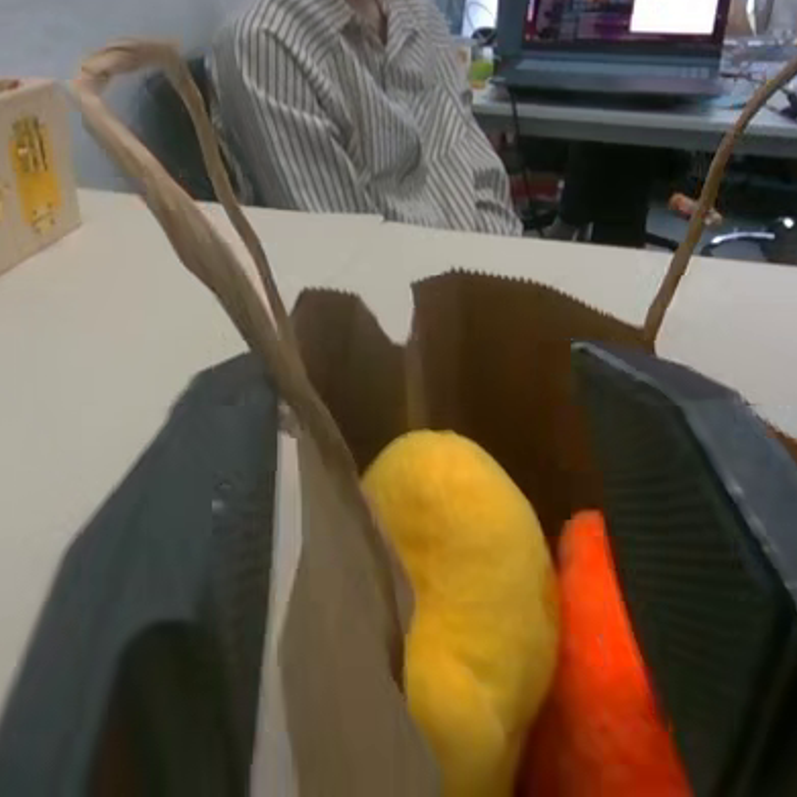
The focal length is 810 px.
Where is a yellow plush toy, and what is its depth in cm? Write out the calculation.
Location: (467, 537)
Opposite edges: (412, 624), (552, 595)
Size in pixels = √((552 − 412)² + (624 − 595)²) = 143 px
True size ≈ 3.5 cm
Depth = focal length × true size / size in pixels = 810 × 3.5 / 143 = 19.8 cm
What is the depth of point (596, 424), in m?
0.095
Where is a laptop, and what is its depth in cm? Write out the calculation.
Location: (624, 3)
Opposite edges: (517, 6), (727, 13)
Size in pixels = √((727 − 517)² + (13 − 6)²) = 210 px
True size ≈ 33.6 cm
Depth = focal length × true size / size in pixels = 810 × 33.6 / 210 = 129.6 cm
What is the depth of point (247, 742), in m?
0.072
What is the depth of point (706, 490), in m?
0.069
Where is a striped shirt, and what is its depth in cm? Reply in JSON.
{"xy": [339, 123], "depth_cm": 98.9}
